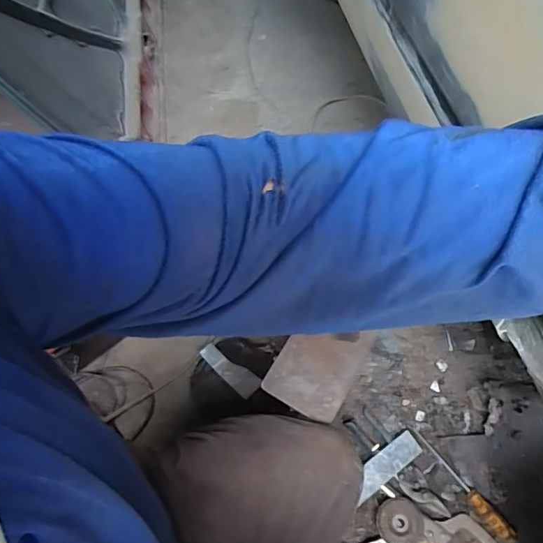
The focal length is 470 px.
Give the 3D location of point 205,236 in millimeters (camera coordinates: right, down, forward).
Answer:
(-35, -18, 249)

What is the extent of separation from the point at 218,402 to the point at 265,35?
4.069 ft

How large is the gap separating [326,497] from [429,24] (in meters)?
0.576

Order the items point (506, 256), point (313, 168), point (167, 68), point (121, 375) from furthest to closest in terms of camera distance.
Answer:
point (167, 68), point (121, 375), point (313, 168), point (506, 256)

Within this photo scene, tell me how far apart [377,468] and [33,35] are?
3.773ft

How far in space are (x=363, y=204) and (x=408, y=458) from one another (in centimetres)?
79.4

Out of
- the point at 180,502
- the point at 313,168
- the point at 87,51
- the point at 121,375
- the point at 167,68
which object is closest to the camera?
the point at 313,168

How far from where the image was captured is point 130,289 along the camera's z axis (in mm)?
254

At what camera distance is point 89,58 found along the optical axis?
1.203 m

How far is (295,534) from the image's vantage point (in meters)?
0.579

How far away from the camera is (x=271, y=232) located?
256mm

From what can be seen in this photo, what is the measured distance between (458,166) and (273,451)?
1.578 feet

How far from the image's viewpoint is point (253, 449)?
0.612 m

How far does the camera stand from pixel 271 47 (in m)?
1.587

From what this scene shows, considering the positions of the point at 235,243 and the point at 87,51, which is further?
the point at 87,51

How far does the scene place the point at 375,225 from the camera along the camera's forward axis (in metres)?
0.249

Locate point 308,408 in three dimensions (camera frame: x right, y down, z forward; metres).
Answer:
(0.057, 0.210, 0.723)

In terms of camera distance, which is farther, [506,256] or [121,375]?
[121,375]

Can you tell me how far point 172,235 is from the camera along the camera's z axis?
24.4cm

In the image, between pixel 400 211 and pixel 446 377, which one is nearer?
pixel 400 211

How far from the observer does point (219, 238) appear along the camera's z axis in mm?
252

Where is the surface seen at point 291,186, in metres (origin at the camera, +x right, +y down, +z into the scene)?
(0.011, -0.046, 0.256)

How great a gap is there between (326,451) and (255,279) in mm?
443
